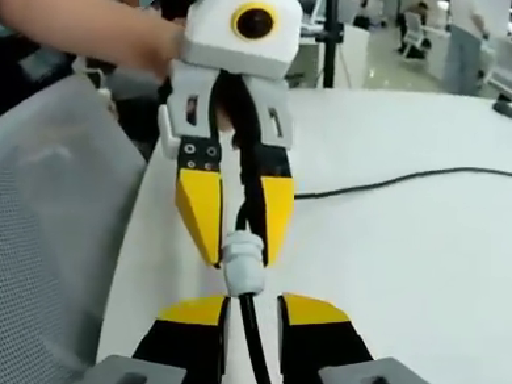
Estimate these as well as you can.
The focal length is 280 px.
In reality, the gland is 0.019 m wide.
